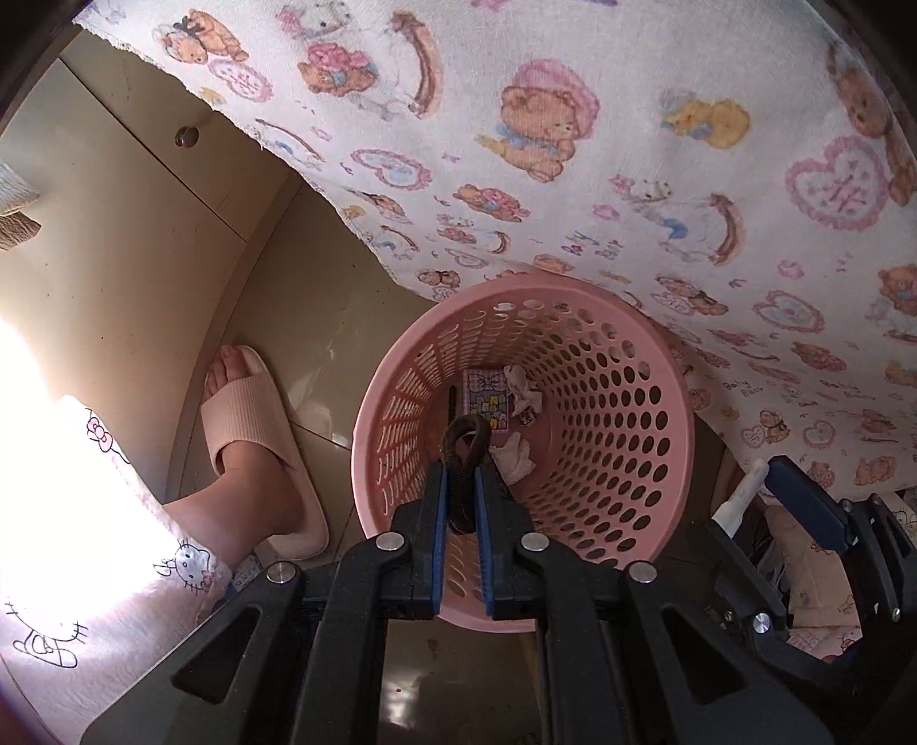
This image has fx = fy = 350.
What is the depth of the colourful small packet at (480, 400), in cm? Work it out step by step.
Actual span ~ 5.4 cm
Edges: (463, 401), (510, 400)
Span in the image = sqrt((510 - 463)**2 + (401 - 400)**2) = 47 px
Depth = focal length * actual span / span in the image = 350 * 5.4 / 47 = 40.2 cm
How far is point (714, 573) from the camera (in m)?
0.08
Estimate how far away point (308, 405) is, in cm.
40.1
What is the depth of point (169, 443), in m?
0.32
